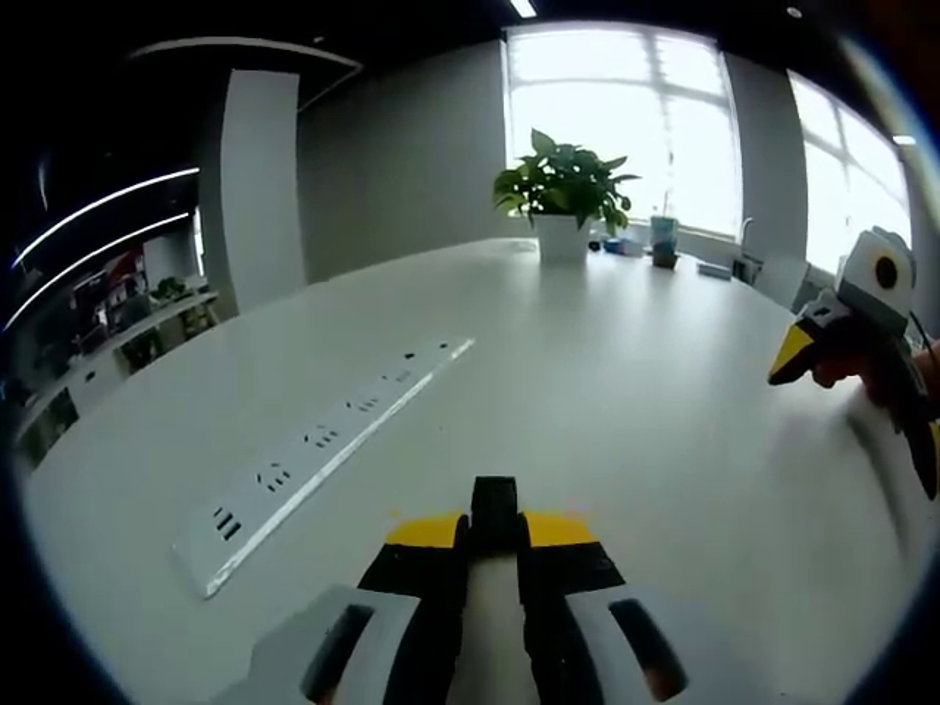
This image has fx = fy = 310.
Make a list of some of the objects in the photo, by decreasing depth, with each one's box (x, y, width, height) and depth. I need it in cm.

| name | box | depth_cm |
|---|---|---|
| small blue object | [698, 261, 33, 20] | 73.3 |
| green potted plant | [494, 129, 145, 132] | 61.7 |
| white power strip | [173, 339, 300, 260] | 21.3 |

